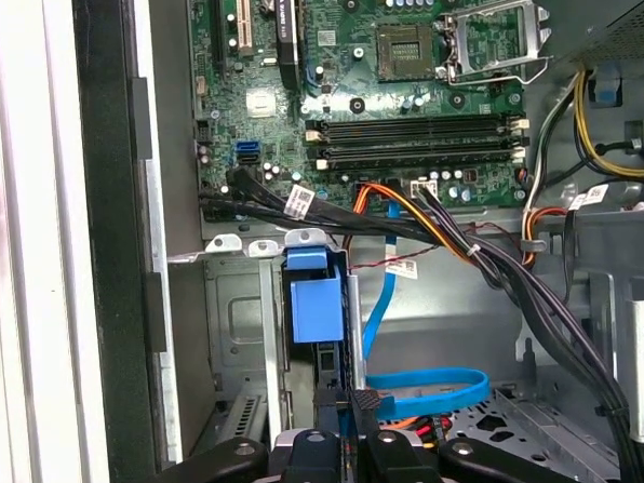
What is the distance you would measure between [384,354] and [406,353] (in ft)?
0.060

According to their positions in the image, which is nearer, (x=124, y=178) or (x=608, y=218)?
(x=124, y=178)

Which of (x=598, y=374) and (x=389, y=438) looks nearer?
(x=389, y=438)

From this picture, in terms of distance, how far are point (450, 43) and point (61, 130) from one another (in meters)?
0.306

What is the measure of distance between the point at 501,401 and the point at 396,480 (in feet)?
0.851

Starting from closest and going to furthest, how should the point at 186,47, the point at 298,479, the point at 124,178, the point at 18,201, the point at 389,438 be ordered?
the point at 298,479 → the point at 389,438 → the point at 124,178 → the point at 186,47 → the point at 18,201

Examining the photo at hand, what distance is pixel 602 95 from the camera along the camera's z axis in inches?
13.15

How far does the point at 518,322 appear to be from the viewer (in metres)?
0.343

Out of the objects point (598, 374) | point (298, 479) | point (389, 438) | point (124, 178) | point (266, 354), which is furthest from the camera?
point (598, 374)

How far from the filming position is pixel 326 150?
0.307 metres

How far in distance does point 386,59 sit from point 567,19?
0.390 feet

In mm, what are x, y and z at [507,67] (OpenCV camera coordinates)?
(136, -127, 314)

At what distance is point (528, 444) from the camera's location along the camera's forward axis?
0.263m

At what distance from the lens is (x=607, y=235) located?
0.238 metres

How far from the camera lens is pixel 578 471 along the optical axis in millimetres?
224

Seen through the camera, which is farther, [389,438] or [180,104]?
[180,104]

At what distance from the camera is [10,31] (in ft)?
1.085

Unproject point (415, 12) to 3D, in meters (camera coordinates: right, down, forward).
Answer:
(0.070, -0.171, 0.320)

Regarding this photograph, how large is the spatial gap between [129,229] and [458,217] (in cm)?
24.6

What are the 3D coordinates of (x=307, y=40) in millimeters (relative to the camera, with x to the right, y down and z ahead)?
(-11, -149, 318)

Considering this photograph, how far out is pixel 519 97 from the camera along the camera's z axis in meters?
0.321

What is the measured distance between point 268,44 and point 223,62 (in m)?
0.036

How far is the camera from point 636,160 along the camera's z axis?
334 millimetres
